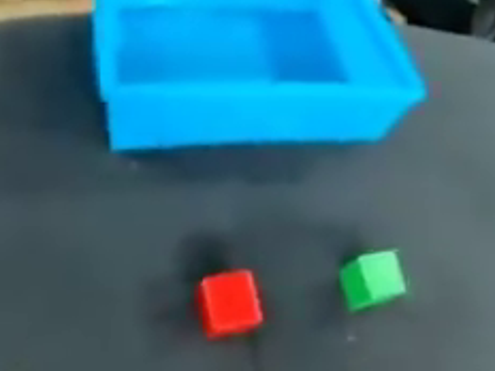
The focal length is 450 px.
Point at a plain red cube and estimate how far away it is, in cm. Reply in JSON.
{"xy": [227, 297], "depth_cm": 25.2}
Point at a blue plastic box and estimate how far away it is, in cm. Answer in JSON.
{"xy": [222, 41], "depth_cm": 36.6}
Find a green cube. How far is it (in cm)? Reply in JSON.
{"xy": [370, 280], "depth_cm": 27.0}
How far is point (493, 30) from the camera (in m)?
1.02
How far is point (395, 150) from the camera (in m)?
0.35
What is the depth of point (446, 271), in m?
0.32
